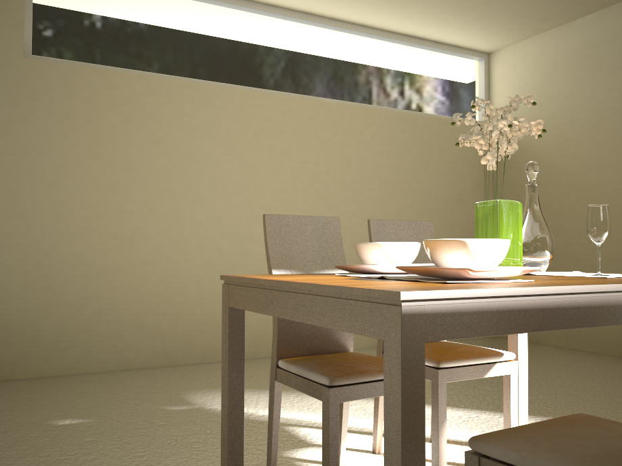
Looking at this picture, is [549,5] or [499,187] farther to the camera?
[499,187]

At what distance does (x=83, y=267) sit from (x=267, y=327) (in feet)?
4.99

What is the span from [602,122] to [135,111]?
3.90 metres

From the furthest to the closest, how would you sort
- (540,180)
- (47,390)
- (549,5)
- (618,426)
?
(540,180) → (549,5) → (47,390) → (618,426)

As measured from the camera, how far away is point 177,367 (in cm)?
455

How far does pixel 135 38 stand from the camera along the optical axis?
4.64 meters

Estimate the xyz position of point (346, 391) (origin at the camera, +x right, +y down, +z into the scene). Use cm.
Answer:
(11, 51, 193)

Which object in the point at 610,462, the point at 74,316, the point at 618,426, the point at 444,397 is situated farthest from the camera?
the point at 74,316

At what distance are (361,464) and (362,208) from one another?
3233 mm

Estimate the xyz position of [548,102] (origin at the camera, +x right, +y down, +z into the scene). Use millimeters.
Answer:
(2260, -1243, 5718)

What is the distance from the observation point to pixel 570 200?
5483 millimetres

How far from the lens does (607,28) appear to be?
17.0ft

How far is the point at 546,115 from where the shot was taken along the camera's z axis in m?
5.74

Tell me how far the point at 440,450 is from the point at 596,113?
412cm

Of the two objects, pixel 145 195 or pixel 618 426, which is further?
pixel 145 195

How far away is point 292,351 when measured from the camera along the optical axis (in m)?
2.27

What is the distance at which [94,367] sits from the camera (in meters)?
4.32

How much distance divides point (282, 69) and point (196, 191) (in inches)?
54.4

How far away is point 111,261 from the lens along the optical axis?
14.4 ft

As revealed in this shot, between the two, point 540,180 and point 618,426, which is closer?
point 618,426

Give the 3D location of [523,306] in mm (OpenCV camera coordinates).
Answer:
(470, 162, 1334)

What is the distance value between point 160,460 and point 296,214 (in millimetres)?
2903

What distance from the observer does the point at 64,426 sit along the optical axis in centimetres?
301
